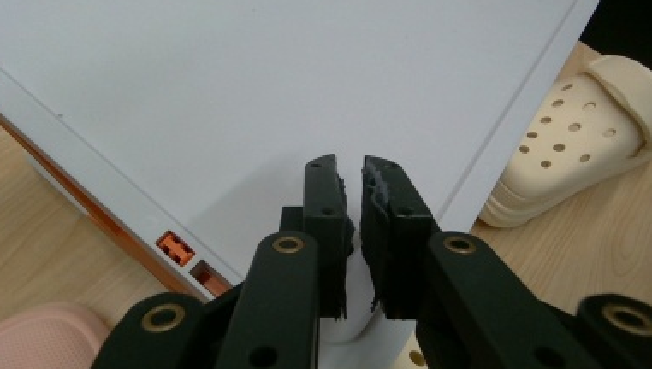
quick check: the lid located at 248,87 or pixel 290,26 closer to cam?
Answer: the lid located at 248,87
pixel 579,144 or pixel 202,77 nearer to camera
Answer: pixel 202,77
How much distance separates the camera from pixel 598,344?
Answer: around 5.5cm
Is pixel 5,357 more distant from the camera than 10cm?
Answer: yes
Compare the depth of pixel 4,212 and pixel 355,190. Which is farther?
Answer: pixel 4,212
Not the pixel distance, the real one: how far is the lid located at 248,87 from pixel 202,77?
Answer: around 1.5cm
